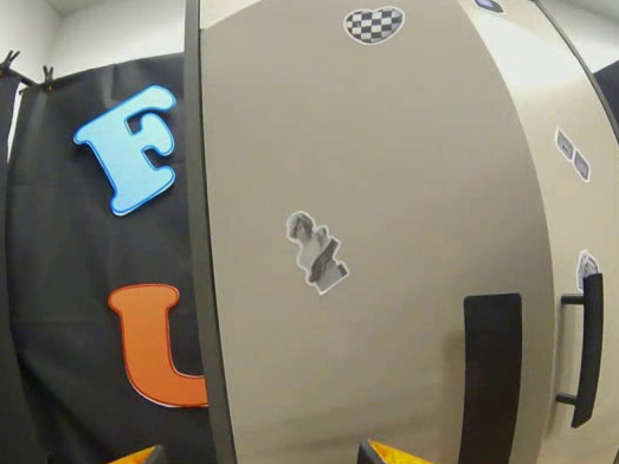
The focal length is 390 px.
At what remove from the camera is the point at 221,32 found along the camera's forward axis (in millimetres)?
325

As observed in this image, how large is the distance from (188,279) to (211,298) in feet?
1.566

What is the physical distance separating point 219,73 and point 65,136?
679mm

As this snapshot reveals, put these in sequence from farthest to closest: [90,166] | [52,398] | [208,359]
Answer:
1. [90,166]
2. [52,398]
3. [208,359]

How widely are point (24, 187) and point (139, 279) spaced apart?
393mm

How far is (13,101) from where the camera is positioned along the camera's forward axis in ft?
2.282

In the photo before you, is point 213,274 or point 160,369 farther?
point 160,369

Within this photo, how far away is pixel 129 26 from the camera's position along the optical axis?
1082 millimetres

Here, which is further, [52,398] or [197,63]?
[52,398]

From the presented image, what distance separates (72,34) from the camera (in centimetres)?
110.4

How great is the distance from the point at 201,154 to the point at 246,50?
0.390ft

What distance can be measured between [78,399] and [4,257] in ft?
1.283

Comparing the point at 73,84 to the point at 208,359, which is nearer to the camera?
the point at 208,359

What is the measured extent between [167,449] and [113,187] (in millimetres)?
664

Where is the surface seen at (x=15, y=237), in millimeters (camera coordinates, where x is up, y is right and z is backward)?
(15, -654, -666)

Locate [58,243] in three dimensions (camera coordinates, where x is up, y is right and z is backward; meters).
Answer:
(-0.008, -0.541, -0.692)

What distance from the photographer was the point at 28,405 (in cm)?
56.3

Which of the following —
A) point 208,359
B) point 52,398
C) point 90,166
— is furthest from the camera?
point 90,166

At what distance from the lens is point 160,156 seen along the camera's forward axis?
786mm

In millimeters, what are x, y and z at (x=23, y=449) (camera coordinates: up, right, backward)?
(-484, -586, -481)

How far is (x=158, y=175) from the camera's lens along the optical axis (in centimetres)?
77.6

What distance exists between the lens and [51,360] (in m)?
0.624

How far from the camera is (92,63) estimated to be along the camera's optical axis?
947 mm
